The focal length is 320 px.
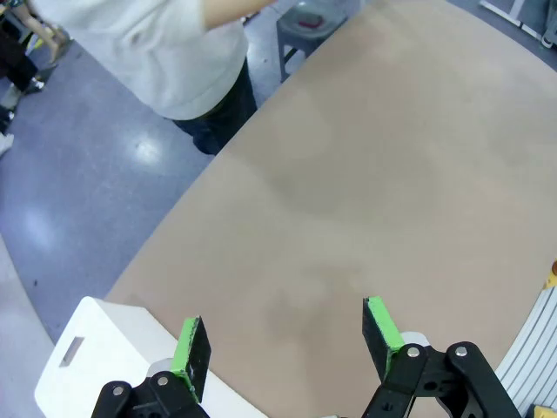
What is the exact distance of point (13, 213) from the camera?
74.35 inches

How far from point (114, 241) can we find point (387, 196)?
1.606 metres

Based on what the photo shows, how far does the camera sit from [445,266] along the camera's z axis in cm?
43.6

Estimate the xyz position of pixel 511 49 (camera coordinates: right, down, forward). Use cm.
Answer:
(52.4, -37.3, 50.5)

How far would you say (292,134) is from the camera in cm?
53.3

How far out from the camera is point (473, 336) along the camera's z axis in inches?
15.72

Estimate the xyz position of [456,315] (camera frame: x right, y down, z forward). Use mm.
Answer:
(270, 154, 413)

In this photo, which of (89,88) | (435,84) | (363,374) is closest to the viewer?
(363,374)

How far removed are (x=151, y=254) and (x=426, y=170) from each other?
1.607ft

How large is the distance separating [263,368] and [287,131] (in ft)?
1.284

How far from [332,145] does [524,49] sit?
0.549 meters

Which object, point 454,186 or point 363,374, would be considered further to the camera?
point 454,186

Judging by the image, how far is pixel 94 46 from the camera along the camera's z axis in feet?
1.314

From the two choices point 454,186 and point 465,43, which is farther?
point 465,43

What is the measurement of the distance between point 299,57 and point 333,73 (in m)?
1.234

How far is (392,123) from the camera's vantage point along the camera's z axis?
0.508 m

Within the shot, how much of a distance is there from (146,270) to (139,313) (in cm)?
8.4

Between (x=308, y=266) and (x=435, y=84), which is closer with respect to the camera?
(x=308, y=266)

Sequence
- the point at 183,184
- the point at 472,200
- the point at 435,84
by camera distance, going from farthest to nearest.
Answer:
the point at 183,184 → the point at 435,84 → the point at 472,200

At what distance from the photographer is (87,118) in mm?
1934

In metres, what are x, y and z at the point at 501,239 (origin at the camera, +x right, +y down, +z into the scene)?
(0.363, 0.040, 0.427)

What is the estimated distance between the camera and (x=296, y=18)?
1219 millimetres

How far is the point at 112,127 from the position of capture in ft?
6.067
